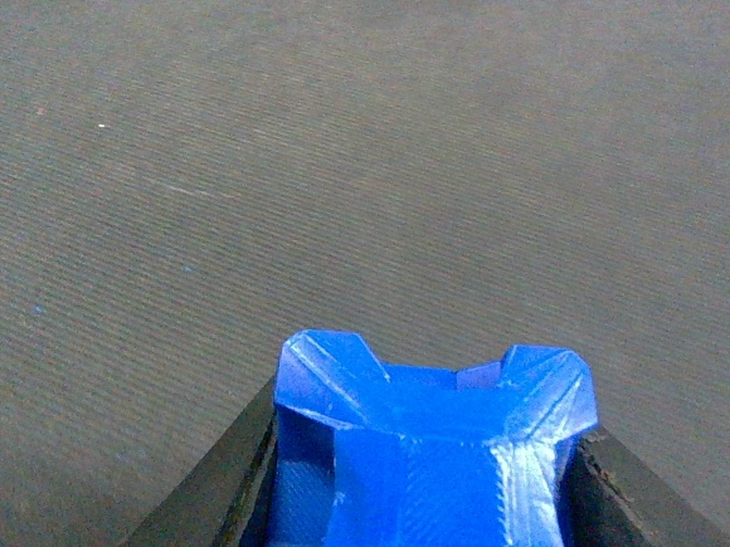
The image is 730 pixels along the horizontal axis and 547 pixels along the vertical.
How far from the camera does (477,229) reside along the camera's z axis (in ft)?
0.70

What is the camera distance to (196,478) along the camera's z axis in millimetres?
70

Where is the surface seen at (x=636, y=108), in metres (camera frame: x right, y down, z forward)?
(0.142, -0.086, 0.262)

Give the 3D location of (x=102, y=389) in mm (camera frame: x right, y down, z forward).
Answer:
(-88, 39, 169)

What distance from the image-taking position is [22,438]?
159 mm

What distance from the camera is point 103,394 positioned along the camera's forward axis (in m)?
0.17

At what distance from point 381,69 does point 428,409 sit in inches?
9.35

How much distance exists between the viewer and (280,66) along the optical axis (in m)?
0.27

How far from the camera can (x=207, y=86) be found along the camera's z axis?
25.4cm

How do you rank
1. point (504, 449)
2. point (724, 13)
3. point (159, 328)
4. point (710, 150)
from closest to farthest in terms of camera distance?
point (504, 449)
point (159, 328)
point (710, 150)
point (724, 13)

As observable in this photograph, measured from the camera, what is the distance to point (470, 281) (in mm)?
197

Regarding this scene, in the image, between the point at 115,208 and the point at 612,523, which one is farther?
the point at 115,208

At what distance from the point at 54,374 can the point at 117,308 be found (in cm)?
3.0

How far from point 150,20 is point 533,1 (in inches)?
9.02

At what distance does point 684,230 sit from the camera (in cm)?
21.9

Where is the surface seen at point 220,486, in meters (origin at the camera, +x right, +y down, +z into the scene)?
(-0.020, 0.029, 0.068)

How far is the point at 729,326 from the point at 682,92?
0.476ft

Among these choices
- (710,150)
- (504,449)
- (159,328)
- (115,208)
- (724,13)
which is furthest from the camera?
(724,13)

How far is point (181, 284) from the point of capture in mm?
192

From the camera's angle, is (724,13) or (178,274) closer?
(178,274)

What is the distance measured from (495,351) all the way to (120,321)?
137 mm

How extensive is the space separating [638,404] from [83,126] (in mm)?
261

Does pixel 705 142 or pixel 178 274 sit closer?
pixel 178 274
